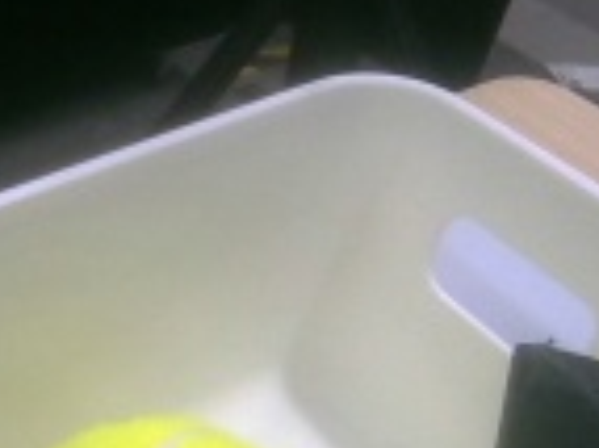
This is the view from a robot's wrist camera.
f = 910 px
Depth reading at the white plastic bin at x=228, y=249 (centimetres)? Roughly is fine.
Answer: 21 centimeters.
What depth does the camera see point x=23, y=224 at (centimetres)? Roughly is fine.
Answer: 17 centimeters.
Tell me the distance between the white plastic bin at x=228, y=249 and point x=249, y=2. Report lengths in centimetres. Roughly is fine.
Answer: 122 centimeters.
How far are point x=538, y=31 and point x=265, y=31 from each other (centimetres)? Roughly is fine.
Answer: 76 centimeters.
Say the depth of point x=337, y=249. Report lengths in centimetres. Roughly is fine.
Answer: 24 centimeters.
